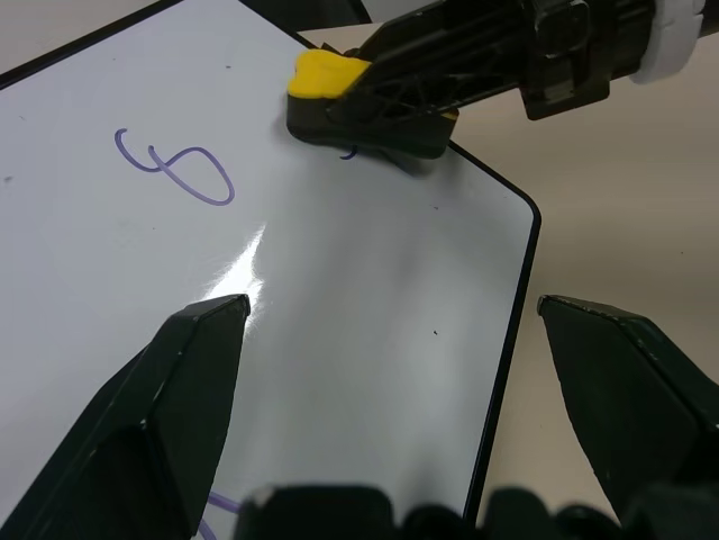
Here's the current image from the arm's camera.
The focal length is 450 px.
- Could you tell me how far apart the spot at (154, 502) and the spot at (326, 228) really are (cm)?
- About 12.2 cm apart.
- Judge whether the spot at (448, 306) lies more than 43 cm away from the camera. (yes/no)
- no
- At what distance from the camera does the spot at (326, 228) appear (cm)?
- It's 17.5 cm away.
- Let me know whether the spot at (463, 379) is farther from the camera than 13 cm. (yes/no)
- yes
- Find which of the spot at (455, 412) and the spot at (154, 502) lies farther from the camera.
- The spot at (455, 412) sits farther back.
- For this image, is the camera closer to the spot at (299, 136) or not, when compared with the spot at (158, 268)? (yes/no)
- no
